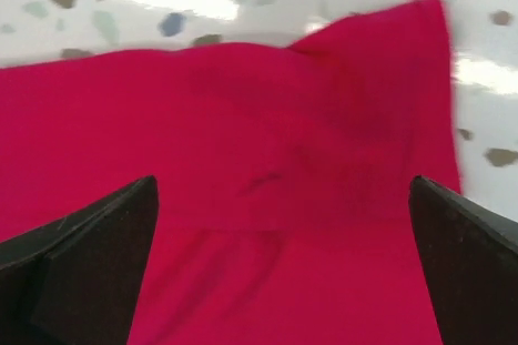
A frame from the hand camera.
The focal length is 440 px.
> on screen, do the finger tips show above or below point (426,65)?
below
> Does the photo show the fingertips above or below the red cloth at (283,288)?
above
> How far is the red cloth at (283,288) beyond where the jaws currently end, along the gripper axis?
1.6 centimeters
